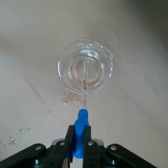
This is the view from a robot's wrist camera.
Question: Which one is closer up, the point at <45, 87> or the pipette at pixel <81, 121>?
Answer: The pipette at pixel <81, 121>

Question: Using depth, how far is the point at <21, 13> from the pipette at pixel <81, 121>?
Answer: ~13.0 inches

Question: In terms of depth, which comes first from the camera: the point at <136, 156> or the point at <14, 8>?
Answer: The point at <136, 156>

